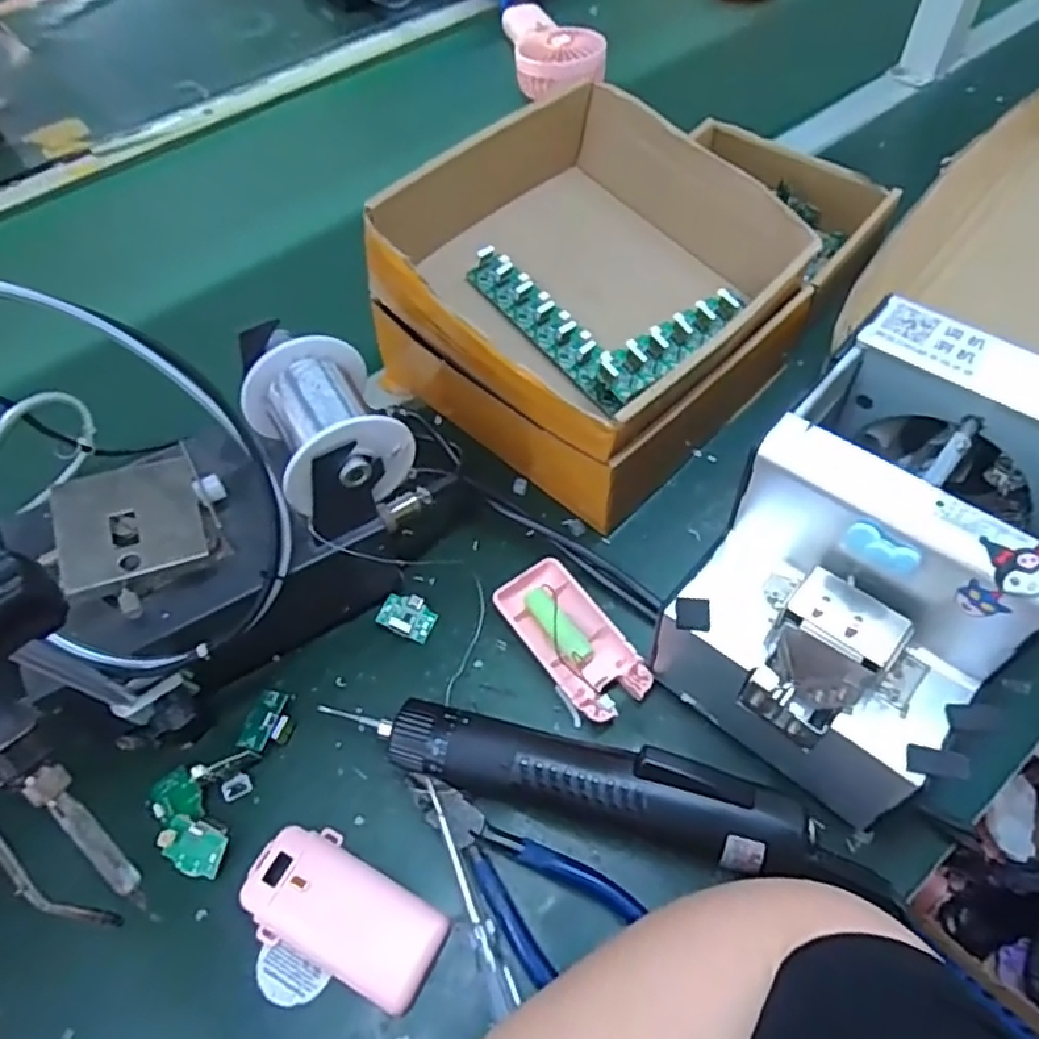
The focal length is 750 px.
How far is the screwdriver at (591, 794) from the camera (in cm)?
35.3
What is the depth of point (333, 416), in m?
0.343
